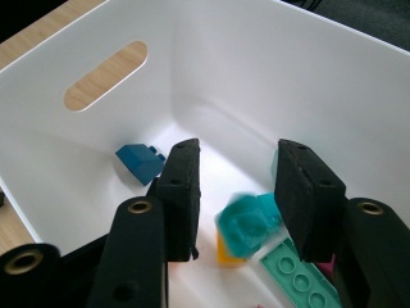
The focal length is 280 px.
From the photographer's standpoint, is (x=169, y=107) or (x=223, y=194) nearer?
(x=223, y=194)

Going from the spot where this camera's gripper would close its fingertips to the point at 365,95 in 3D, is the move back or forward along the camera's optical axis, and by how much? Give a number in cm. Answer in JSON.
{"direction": "forward", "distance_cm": 5.6}

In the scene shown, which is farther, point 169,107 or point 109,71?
point 109,71

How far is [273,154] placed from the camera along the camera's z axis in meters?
0.27

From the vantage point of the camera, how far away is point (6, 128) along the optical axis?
0.18m

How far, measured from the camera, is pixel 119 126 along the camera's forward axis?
0.27 meters

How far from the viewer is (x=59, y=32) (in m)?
0.19

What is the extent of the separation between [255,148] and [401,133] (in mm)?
135

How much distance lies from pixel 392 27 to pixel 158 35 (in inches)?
54.78

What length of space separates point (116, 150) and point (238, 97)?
0.13m

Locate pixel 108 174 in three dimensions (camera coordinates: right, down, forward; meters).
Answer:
(-0.095, 0.021, 0.280)

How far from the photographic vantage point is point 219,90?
0.938 ft

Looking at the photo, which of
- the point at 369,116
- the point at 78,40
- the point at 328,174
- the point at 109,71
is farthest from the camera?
the point at 109,71

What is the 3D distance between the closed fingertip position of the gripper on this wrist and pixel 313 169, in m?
0.04

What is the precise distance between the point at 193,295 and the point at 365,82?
7.87 inches

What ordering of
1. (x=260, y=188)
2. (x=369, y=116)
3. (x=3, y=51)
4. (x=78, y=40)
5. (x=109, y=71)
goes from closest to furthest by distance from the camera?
(x=369, y=116) → (x=78, y=40) → (x=260, y=188) → (x=109, y=71) → (x=3, y=51)

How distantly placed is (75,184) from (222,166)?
134 mm

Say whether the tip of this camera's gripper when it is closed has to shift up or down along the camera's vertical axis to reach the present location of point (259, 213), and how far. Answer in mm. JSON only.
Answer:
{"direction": "down", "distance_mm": 39}

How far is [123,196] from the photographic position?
0.28 meters

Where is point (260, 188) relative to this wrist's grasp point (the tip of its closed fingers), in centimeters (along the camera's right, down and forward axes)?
(4.0, 2.6, 15.1)

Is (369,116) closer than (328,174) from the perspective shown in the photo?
No

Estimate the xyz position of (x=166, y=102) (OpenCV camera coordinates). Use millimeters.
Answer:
(-41, -55, 297)

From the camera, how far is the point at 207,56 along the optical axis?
25.6 cm

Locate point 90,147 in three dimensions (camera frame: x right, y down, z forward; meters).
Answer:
(-0.103, -0.006, 0.255)

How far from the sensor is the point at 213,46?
0.24 m

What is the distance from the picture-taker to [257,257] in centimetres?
23.2

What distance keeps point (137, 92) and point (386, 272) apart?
24.6cm
